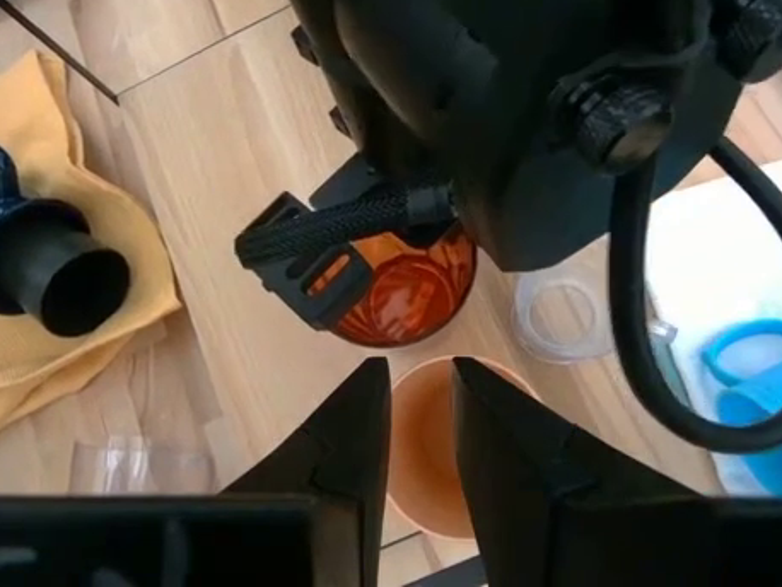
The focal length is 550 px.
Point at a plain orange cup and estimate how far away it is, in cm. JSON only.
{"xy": [426, 499], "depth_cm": 23.4}
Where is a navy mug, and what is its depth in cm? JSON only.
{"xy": [9, 239], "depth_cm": 40.5}
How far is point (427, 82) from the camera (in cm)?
10.7
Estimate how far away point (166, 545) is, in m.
0.035
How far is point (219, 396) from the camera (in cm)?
39.0
